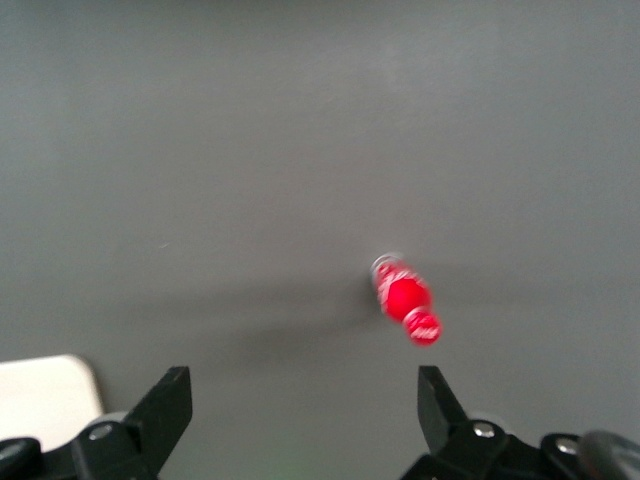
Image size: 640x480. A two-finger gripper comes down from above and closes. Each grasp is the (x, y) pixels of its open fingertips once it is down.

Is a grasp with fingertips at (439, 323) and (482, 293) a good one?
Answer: No

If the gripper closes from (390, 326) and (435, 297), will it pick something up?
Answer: Yes

